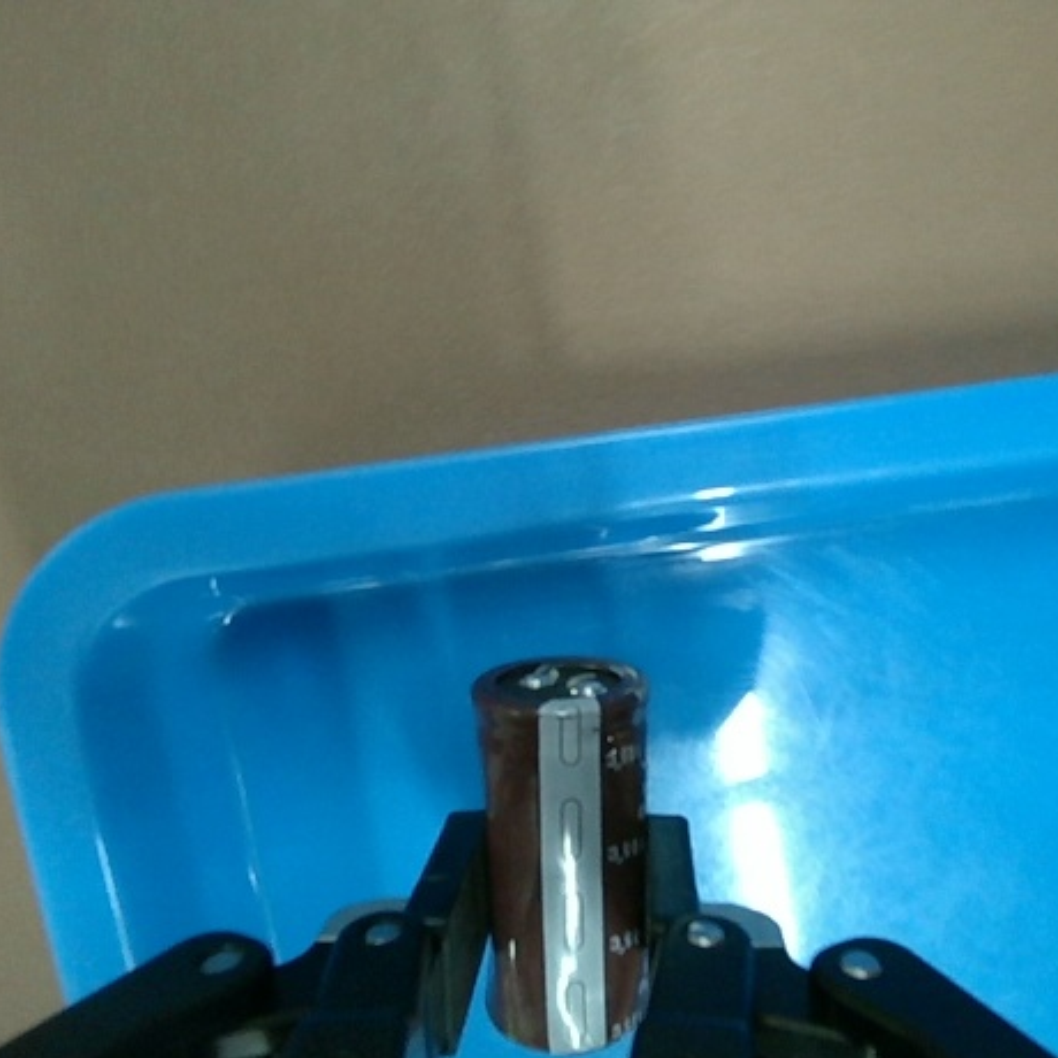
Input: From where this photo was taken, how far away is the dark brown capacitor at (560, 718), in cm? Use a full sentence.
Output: The depth of the dark brown capacitor at (560, 718) is 13.8 centimeters.
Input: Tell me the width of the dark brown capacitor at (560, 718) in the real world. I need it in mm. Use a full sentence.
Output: Width-wise, the dark brown capacitor at (560, 718) comes in at 26 millimeters.
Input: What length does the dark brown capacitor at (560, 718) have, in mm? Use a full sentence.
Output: The longest measurement of the dark brown capacitor at (560, 718) is around 65 millimeters.
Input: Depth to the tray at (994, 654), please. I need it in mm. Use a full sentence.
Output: In this image, the depth of the tray at (994, 654) is roughly 181 millimeters.
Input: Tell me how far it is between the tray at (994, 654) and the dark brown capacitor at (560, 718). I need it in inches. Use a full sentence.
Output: The actual distance between the tray at (994, 654) and the dark brown capacitor at (560, 718) is close to 3.8 inches.
